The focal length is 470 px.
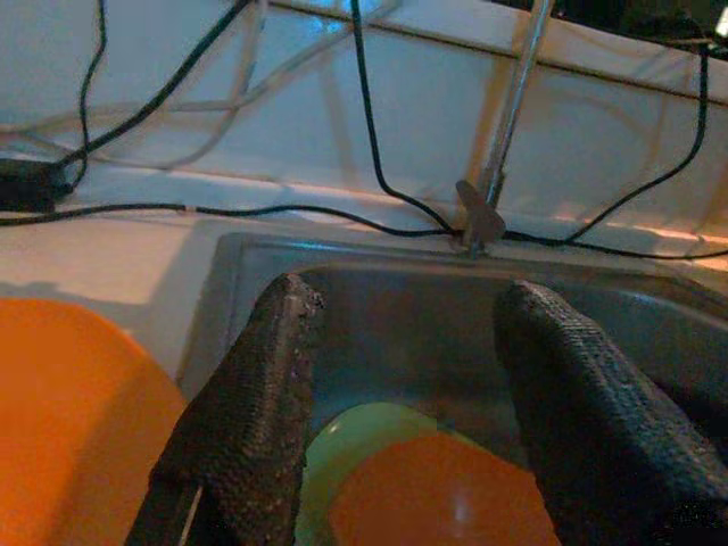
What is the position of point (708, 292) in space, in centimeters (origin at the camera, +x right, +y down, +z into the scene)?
(38.6, 1.7, 50.7)

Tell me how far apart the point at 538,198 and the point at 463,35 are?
214 millimetres

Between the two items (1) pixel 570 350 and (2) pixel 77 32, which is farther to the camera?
(2) pixel 77 32

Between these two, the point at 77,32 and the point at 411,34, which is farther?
the point at 411,34

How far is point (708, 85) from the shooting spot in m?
0.488

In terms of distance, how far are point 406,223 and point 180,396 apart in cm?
34.6

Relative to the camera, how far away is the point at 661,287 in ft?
1.655

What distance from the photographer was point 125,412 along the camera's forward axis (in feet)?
0.631

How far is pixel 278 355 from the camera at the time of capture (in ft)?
0.239

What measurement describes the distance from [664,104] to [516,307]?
0.565 metres

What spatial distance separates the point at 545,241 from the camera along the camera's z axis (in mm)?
555

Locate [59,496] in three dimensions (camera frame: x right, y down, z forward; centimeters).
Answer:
(-11.2, 8.0, 16.5)

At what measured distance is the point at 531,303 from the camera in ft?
0.293

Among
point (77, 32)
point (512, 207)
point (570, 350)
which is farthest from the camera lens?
point (512, 207)

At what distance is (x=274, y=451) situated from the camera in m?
0.062

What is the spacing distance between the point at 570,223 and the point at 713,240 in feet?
0.752

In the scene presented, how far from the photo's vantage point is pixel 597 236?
1.894 feet

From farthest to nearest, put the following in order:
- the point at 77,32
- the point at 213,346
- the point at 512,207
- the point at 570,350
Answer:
the point at 512,207 > the point at 77,32 > the point at 213,346 > the point at 570,350

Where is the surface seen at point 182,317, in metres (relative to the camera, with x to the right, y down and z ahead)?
(-0.118, 0.026, 0.291)

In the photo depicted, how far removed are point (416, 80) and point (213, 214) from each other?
0.247 meters

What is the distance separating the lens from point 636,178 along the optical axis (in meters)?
0.557

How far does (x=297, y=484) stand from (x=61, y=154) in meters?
0.455

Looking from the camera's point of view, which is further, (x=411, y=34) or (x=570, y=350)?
(x=411, y=34)
